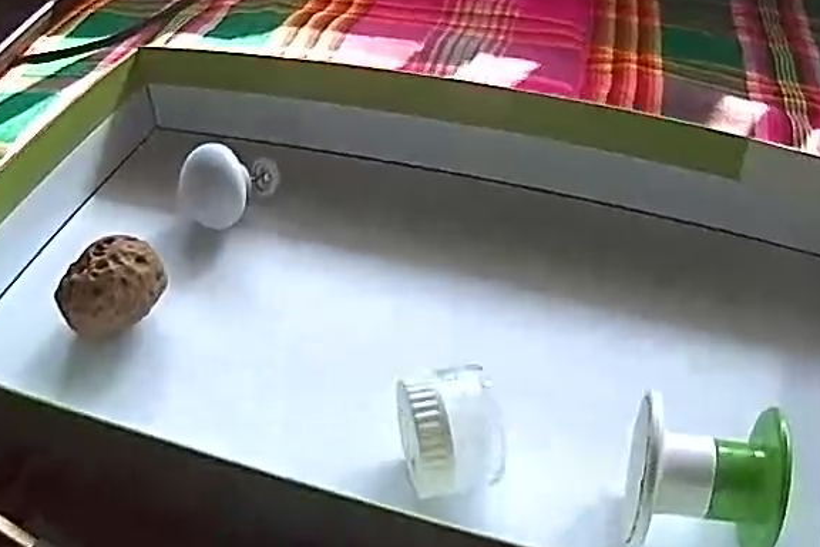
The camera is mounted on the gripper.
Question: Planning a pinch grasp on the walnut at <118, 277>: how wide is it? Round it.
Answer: 3 cm

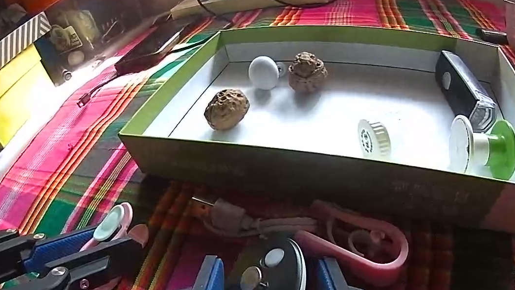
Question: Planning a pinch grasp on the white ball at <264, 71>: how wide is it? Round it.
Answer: 2 cm

